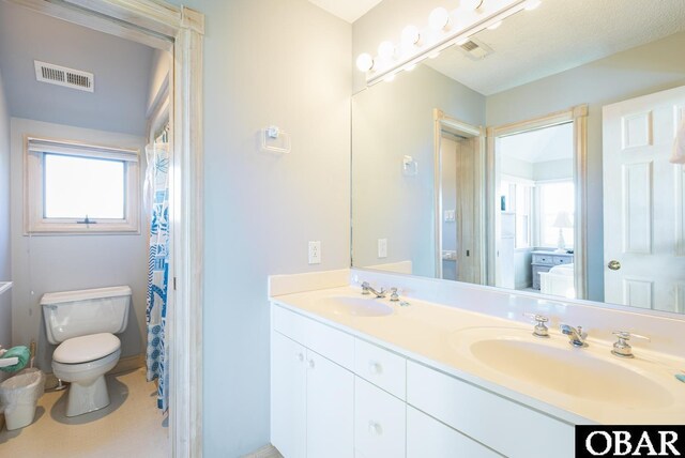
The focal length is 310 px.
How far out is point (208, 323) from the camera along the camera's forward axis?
1385 millimetres

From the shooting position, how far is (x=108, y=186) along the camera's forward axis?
2611 millimetres

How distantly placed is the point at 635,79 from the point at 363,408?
137cm

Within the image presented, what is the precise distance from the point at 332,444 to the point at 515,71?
1.64 metres

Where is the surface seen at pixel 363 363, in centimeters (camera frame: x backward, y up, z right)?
(-104, -46, 7)

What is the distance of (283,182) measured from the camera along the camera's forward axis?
5.30 feet

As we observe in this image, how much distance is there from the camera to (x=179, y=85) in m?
1.35

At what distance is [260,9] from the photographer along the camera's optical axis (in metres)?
1.53

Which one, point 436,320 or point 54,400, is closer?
point 436,320

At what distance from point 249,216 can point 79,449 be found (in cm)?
162

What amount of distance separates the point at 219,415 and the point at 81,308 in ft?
5.43

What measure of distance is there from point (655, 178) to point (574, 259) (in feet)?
1.07

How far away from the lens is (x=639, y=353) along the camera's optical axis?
0.88 metres

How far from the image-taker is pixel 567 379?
91 centimetres

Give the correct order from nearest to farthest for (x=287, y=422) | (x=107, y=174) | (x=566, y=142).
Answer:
(x=566, y=142) → (x=287, y=422) → (x=107, y=174)

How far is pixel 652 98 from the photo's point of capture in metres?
0.92

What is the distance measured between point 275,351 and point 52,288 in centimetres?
203

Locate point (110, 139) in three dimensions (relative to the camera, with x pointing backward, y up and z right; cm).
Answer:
(-254, 74, -193)

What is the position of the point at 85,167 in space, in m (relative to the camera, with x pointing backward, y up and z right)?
(-2.53, 0.51, -2.13)

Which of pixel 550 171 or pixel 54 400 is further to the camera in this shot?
pixel 54 400

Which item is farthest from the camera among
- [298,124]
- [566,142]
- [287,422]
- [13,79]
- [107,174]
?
[107,174]

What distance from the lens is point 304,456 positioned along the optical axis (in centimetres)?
131

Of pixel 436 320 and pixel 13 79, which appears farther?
pixel 13 79
